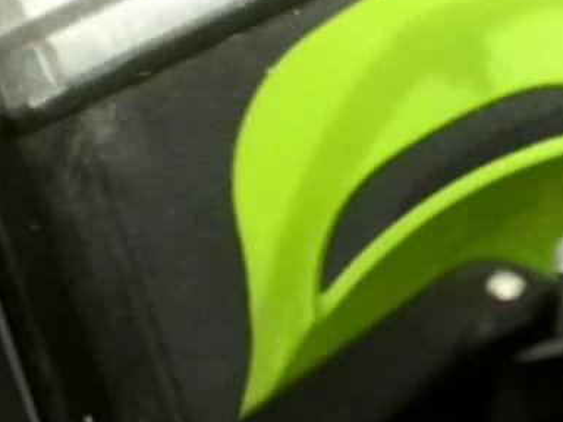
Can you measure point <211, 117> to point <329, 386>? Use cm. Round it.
20
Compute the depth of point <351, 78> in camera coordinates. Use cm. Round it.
20
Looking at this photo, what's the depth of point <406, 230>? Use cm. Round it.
20
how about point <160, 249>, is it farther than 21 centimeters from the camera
Yes.
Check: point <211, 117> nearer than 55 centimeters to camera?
Yes.
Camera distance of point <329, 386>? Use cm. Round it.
11
